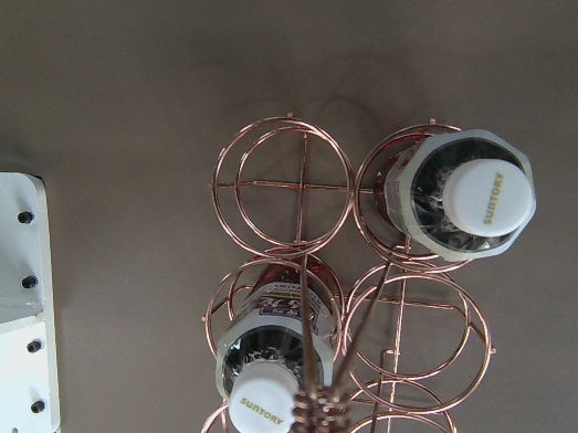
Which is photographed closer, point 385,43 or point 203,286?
point 385,43

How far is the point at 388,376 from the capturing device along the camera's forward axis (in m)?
0.43

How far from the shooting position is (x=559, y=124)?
387 millimetres

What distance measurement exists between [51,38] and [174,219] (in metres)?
0.18

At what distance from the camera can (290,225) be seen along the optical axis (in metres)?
0.43

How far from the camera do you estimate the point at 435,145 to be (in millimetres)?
237

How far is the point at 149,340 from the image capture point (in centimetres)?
45.4

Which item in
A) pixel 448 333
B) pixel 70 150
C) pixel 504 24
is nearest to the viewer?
pixel 504 24

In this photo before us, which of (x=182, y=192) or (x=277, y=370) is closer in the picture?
(x=277, y=370)

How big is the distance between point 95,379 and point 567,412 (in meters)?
0.40

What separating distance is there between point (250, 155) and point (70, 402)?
28.7cm

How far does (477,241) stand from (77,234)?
13.79 inches

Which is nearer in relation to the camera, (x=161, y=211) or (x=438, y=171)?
(x=438, y=171)

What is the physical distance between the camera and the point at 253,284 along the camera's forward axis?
0.43 meters

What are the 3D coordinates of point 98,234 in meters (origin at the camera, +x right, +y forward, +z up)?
(-0.168, 0.449, -0.016)

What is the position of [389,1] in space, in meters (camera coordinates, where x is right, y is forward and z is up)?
(0.076, 0.395, 0.162)

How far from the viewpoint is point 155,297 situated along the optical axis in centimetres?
44.8

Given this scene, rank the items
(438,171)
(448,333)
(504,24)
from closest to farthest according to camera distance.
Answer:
1. (438,171)
2. (504,24)
3. (448,333)

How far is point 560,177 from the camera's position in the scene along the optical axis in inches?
15.40

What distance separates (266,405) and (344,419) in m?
0.08

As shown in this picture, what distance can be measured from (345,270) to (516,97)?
184mm

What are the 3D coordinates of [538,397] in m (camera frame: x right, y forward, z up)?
(0.200, 0.411, -0.145)

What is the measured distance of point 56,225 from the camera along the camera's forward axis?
452 millimetres
